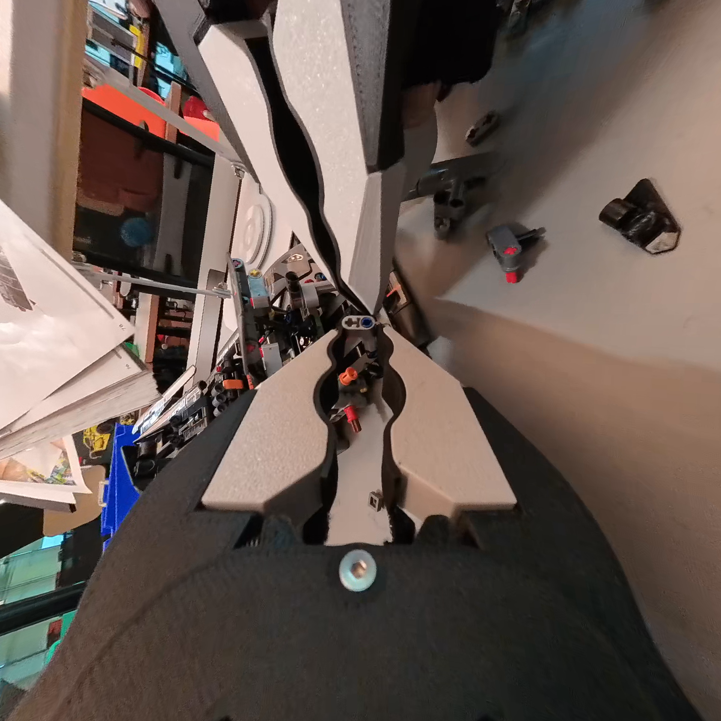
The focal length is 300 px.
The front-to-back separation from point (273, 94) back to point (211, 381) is 6.7 inches.
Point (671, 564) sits 3.4 inches from the camera.
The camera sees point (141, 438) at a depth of 9.5 inches.
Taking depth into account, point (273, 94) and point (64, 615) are 123.7 inches apart.
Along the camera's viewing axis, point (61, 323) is 7.0 inches out.
